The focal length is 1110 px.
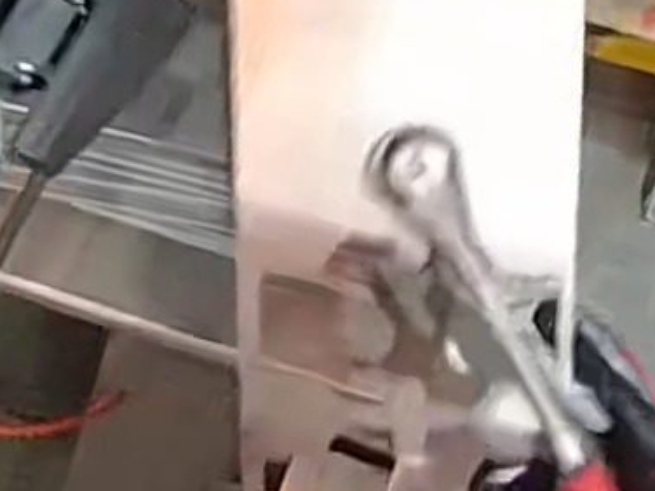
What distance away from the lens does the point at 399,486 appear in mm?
401

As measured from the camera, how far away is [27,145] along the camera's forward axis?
0.34 metres

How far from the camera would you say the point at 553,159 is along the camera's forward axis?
0.39 metres

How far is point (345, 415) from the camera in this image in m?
0.40

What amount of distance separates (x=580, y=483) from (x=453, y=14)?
167 mm

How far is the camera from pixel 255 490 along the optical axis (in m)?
0.41

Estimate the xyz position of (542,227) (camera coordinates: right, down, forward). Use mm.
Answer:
(77, -7, 389)

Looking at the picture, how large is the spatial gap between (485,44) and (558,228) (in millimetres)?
70

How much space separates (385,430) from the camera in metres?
0.40

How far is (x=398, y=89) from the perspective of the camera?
0.39m

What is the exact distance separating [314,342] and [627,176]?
205 millimetres

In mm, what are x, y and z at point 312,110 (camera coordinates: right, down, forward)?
(-5, -48, 393)

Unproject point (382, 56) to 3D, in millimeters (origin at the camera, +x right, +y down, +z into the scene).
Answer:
(20, -66, 389)

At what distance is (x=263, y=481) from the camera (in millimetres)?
409

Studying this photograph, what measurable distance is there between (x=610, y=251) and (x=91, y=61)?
1.256 feet

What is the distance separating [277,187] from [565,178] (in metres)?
0.10

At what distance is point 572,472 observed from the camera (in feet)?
1.20

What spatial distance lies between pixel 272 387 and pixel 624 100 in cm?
33.2
